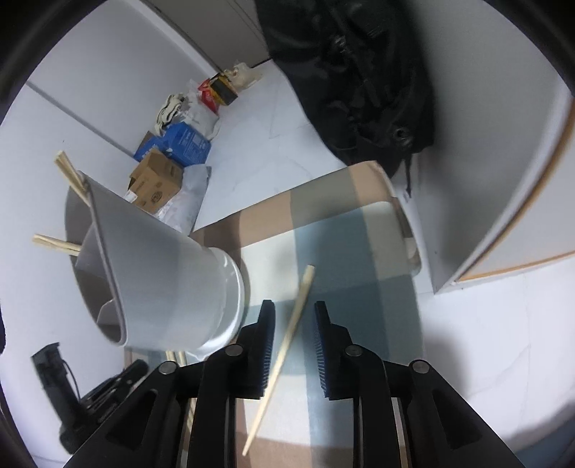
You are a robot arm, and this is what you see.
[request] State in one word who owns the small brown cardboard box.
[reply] Unknown
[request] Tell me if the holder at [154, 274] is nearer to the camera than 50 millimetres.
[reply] no
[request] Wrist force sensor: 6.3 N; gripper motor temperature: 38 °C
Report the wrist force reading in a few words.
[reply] 6.3 N
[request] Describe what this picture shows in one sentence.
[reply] A gripper's dark fingers are held over a striped mat with a thin wooden stick on it, beside a grey container holding more sticks, with a black bag and assorted items in the background.
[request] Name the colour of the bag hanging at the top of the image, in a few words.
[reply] Black
